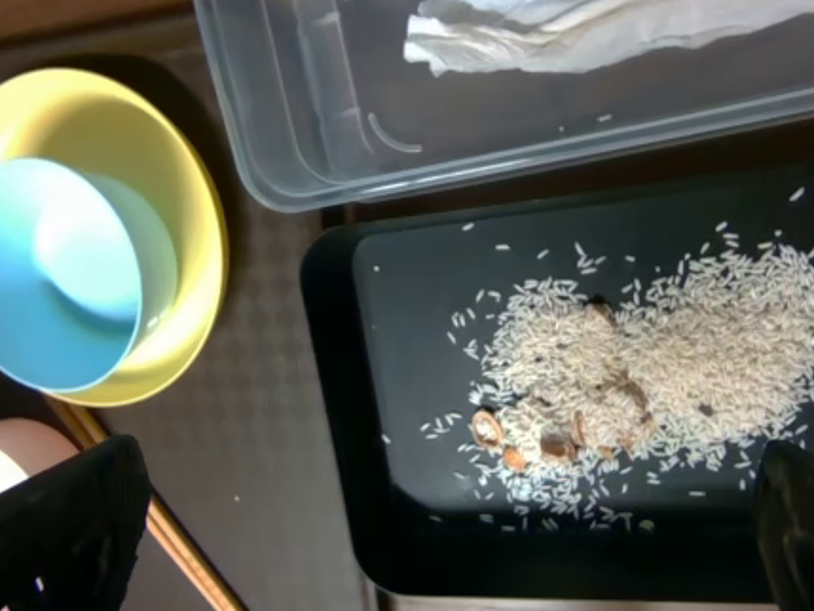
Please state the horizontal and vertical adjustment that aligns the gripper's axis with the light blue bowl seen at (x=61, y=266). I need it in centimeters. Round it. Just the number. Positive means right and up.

-23, -8

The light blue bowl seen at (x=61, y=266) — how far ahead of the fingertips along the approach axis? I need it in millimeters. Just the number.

254

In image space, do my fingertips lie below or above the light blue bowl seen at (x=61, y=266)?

below

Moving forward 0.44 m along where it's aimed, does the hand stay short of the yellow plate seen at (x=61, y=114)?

no

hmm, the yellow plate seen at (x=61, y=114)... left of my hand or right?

left

